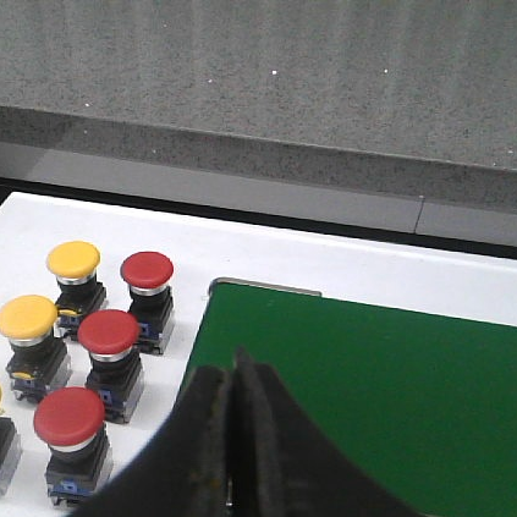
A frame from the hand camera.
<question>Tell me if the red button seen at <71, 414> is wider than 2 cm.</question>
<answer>Yes</answer>
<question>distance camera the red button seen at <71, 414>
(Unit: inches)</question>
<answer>Roughly 13.2 in</answer>
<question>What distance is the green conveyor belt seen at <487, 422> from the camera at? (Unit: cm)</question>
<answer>Roughly 34.5 cm</answer>
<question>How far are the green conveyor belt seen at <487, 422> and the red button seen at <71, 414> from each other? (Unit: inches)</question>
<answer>Roughly 9.3 in</answer>
